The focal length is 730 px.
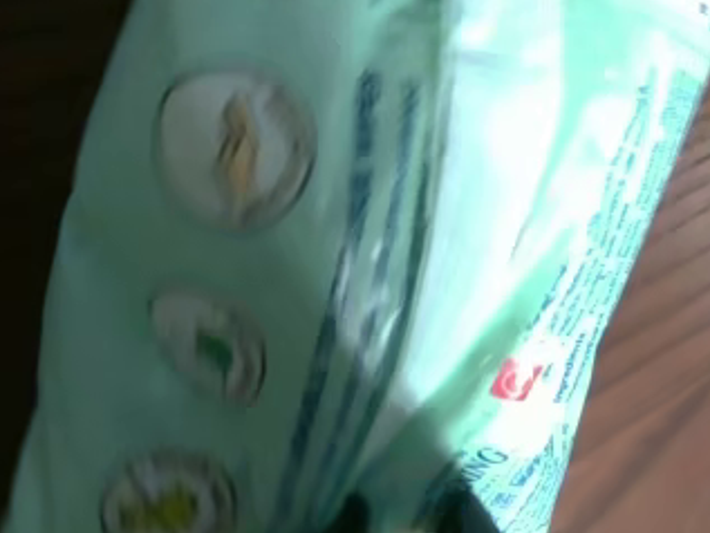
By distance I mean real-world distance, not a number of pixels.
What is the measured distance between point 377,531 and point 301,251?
35 mm

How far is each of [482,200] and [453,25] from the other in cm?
1.9

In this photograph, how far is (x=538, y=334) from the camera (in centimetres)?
8.9

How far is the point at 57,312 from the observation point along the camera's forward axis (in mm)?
79

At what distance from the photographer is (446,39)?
0.243ft

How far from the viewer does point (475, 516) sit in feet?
0.28

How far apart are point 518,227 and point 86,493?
0.06 metres

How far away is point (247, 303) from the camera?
0.08 metres

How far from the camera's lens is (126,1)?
0.250 feet

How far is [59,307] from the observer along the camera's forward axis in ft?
0.26

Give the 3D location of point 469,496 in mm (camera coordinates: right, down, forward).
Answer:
(14, 29, 90)

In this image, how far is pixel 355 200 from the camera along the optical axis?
7.5cm

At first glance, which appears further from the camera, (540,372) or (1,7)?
(540,372)

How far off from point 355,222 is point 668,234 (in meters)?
0.08

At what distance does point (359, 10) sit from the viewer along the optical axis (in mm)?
72

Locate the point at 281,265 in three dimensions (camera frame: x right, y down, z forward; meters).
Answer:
(-0.007, 0.000, 0.076)

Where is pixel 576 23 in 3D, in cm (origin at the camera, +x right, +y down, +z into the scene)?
(2.5, -2.7, 8.1)

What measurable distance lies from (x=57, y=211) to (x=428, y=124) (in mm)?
40
